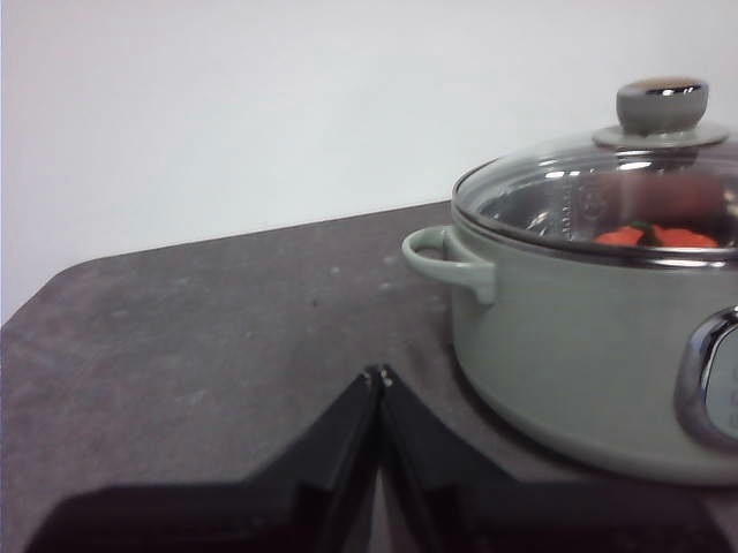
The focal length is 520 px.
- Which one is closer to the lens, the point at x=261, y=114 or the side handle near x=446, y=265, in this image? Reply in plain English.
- It's the side handle near x=446, y=265.
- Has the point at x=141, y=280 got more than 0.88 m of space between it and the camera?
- no
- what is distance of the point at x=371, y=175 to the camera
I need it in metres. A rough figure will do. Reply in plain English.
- Approximately 0.80 m.
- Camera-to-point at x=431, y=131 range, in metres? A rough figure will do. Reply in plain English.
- Close to 0.79 m.
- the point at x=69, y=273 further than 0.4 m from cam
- yes
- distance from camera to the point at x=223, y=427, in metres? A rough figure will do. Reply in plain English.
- I'd estimate 0.37 m.
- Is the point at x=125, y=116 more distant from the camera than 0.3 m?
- yes
